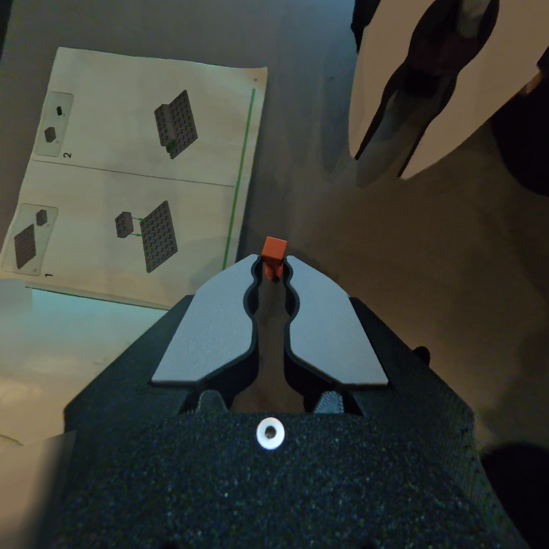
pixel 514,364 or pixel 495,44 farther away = pixel 514,364
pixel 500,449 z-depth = 16 cm
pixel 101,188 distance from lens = 18 cm
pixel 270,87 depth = 19 cm
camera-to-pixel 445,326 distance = 17 cm
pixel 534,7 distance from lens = 9 cm
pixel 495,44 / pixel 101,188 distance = 24 cm
